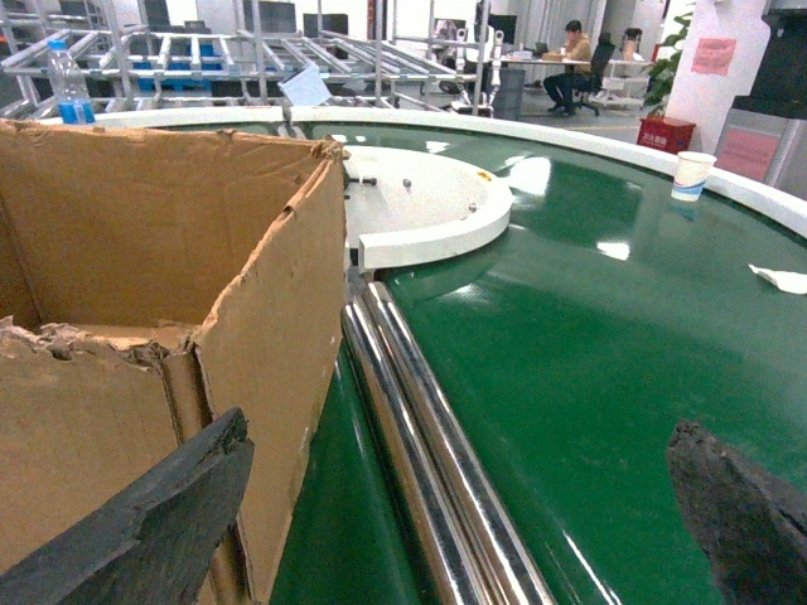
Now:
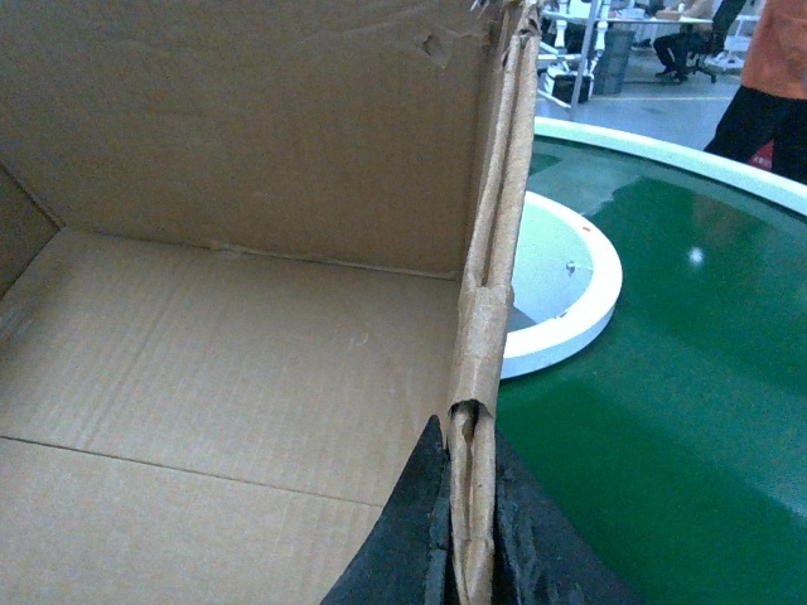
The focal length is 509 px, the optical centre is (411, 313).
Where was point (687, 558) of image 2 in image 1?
[565, 350]
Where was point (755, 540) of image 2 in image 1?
[614, 338]
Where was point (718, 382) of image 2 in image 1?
[589, 262]
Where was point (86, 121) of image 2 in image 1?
out of view
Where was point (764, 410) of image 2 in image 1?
[623, 275]
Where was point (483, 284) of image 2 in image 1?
moved
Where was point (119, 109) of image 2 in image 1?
out of view
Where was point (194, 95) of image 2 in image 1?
out of view
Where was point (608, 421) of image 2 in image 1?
[504, 285]
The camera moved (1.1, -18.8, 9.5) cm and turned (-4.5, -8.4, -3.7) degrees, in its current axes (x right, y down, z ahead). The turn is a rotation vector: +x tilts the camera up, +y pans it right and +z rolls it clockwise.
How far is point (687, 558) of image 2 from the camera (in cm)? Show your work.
In image 1: (565, 350)
Lens distortion: small
With the camera's turn undone = (565, 350) rotated by (4.5, 8.4, 3.7) degrees = (649, 324)
Parallax in y = 324 - 558 = -234 px
Pixels from centre = 324 - 313 = 11 px
Depth = (focal length * move down - pixels from centre * move ahead) / parallax = (509 * (-18.8) - 11 * 9.5) / (-234) = (-9569.2 - 104.5) / (-234) = -9673.7 / (-234) = 41.3 cm
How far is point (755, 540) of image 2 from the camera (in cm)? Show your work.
In image 1: (614, 338)
Lens distortion: small
With the camera's turn undone = (614, 338) rotated by (4.5, 8.4, 3.7) degrees = (705, 315)
Parallax in y = 315 - 540 = -225 px
Pixels from centre = 315 - 313 = 2 px
Depth = (focal length * move down - pixels from centre * move ahead) / parallax = (509 * (-18.8) - 2 * 9.5) / (-225) = (-9569.2 - 19) / (-225) = -9588.2 / (-225) = 42.6 cm
